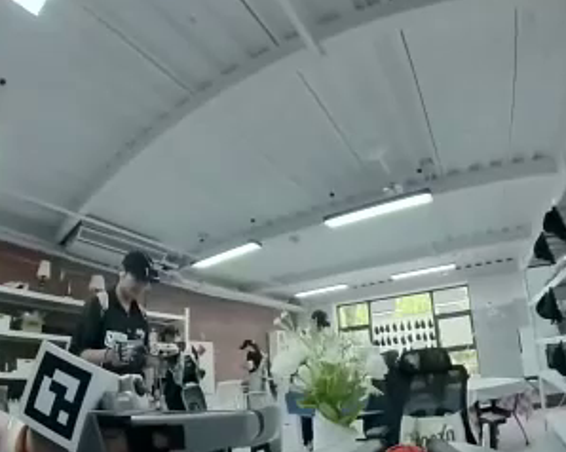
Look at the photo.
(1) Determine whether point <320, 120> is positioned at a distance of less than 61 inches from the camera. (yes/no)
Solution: no
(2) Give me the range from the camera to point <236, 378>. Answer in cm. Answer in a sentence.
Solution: The camera is separated from point <236, 378> by 441.2 centimeters.
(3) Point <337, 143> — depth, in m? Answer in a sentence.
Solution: In camera coordinates, point <337, 143> has a depth of 2.628 meters.
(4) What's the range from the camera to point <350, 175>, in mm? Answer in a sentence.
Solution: Relative to the camera, point <350, 175> sits at a depth of 3005 millimeters.
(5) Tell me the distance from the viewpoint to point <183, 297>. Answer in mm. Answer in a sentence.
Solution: Seen from the camera, point <183, 297> lies at a depth of 4868 millimeters.
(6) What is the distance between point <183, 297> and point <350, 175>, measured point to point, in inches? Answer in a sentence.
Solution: Between point <183, 297> and point <350, 175>, the distance is 133.7 inches.
